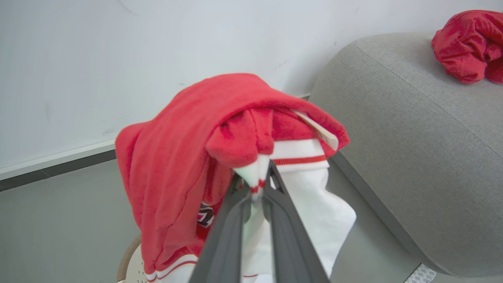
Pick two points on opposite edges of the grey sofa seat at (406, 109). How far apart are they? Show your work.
Actual size ~ 52.3 cm
Edge pixels: (406, 33), (406, 248)
Size in the image = 248 - 33 = 215 px
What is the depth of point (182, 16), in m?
0.361
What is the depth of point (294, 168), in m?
0.110
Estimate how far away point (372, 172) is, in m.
0.451
